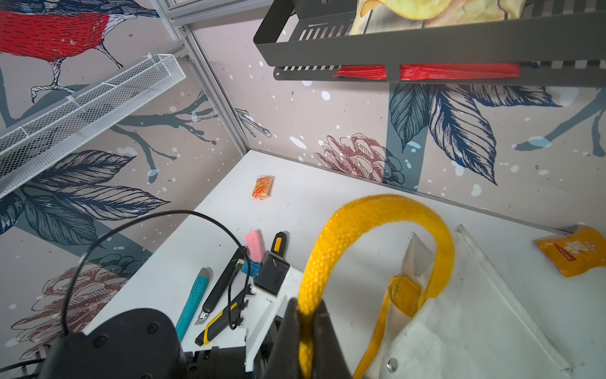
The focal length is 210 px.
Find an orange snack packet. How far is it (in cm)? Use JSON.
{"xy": [262, 190], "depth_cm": 63.7}
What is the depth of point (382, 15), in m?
0.22
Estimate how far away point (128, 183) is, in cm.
59.2
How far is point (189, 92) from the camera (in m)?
0.66
